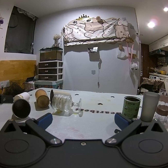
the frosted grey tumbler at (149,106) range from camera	30.0 cm
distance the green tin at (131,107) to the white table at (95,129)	16.1 cm
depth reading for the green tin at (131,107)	32.7 cm
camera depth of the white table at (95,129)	29.2 cm
